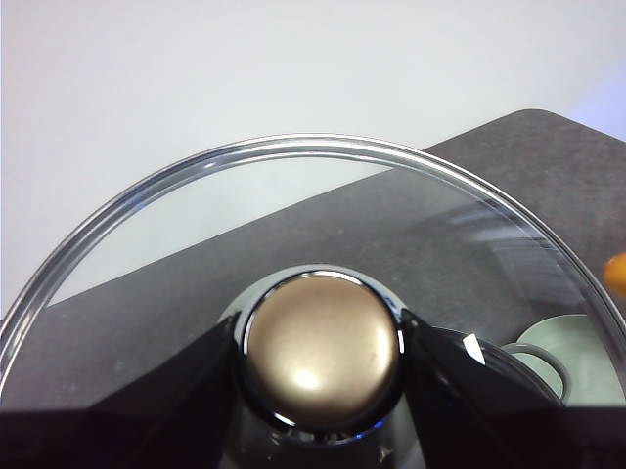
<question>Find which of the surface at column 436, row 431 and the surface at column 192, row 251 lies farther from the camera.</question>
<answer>The surface at column 192, row 251</answer>
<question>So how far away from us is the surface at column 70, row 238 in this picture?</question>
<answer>7.2 inches</answer>
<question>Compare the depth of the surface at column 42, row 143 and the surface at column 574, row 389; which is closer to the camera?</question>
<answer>The surface at column 574, row 389</answer>
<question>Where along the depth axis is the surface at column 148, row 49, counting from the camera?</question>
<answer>24.3 inches</answer>
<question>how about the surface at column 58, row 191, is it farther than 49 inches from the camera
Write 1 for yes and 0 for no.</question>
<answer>0</answer>
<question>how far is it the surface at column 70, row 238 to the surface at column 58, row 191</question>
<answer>21.6 inches</answer>
